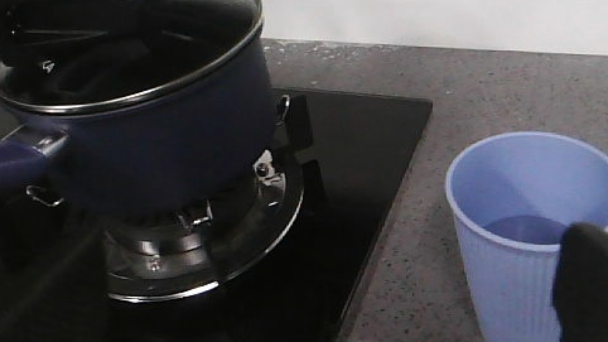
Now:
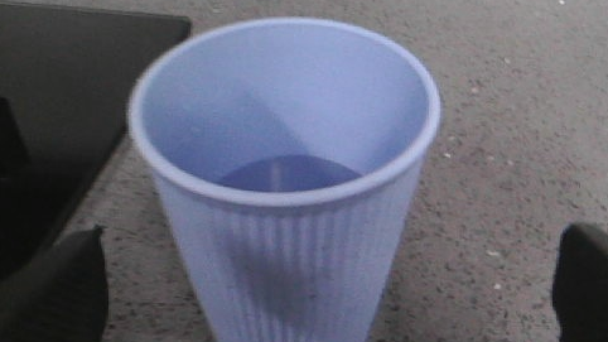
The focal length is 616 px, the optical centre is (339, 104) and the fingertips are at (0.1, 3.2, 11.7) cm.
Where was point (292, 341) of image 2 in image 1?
[536, 333]
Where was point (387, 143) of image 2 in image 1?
[594, 215]
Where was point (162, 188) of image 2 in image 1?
[461, 231]
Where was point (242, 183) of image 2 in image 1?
[498, 231]
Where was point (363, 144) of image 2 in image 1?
[577, 213]
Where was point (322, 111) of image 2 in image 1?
[550, 190]
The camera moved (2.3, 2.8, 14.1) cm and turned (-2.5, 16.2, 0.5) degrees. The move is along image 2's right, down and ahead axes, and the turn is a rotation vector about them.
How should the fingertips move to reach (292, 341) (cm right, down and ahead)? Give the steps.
Match in image 1: (536, 333)
Lens distortion: small
Corrected for the turn = (536, 333) rotated by (2.5, -16.2, -0.5) degrees = (356, 292)
Disparity in x = 356 - 292 = 64 px
Pixels from centre = 356 - 339 = 17 px
Depth = (focal length × move right - pixels from centre × move ahead) / disparity = (616 × 2.3 - 17 × 14.1) / 64 = (1416.8 - 239.7) / 64 = 1177.1 / 64 = 18.4 cm
Right of the camera = (x - centre x) × depth / focal length = (292 - 339) × 18.4 / 616 = -1.4 cm
Down from the camera = (y - centre y) × depth / focal length = (341 - 104) × 18.4 / 616 = 7.1 cm
From the fingertips = (right, down, depth) - fingertips = (-1.4, 7.1, 18.4) - (0.1, 3.2, 11.7) = (-1.5, 3.9, 6.7) cm
Would closing now pinch that exact spot? no
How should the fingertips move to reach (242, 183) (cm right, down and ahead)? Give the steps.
Match in image 1: (498, 231)
Lens distortion: small
Corrected for the turn = (498, 231) rotated by (2.5, -16.2, -0.5) degrees = (321, 199)
Disparity in x = 321 - 242 = 79 px
Pixels from centre = 321 - 339 = -18 px
Depth = (focal length × move right - pixels from centre × move ahead) / disparity = (616 × 2.3 - (-18) × 14.1) / 79 = (1416.8 - (-253.8)) / 79 = 1670.6 / 79 = 21.1 cm
Right of the camera = (x - centre x) × depth / focal length = (242 - 339) × 21.1 / 616 = -3.3 cm
Down from the camera = (y - centre y) × depth / focal length = (183 - 104) × 21.1 / 616 = 2.7 cm
From the fingertips = (right, down, depth) - fingertips = (-3.3, 2.7, 21.1) - (0.1, 3.2, 11.7) = (-3.4, -0.5, 9.4) cm
Would closing now pinch that exact spot? no
